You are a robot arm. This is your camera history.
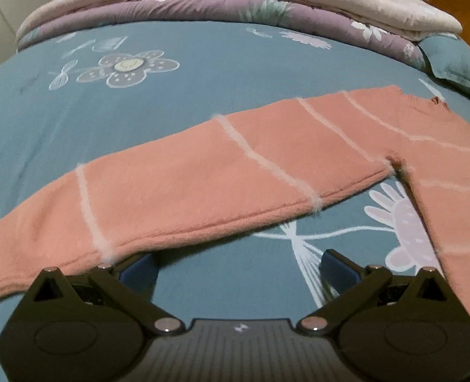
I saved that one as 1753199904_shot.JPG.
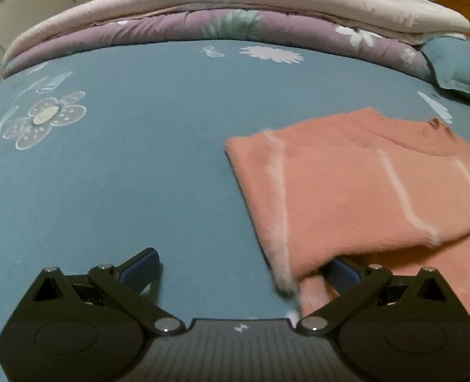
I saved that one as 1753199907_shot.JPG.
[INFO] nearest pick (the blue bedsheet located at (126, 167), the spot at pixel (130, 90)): blue bedsheet located at (126, 167)
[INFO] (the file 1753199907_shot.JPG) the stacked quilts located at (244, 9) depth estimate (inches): 21.9
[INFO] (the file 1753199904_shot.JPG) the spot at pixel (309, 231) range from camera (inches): 6.7
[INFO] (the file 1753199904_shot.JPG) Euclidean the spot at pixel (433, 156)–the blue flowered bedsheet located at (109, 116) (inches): 15.6
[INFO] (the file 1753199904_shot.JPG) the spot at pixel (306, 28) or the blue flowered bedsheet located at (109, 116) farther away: spot at pixel (306, 28)
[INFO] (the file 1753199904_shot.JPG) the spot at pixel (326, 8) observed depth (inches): 24.3
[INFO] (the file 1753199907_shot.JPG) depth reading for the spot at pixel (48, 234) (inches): 6.2
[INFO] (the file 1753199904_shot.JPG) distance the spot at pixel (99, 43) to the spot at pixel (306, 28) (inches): 24.0
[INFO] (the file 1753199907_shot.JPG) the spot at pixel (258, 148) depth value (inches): 8.5
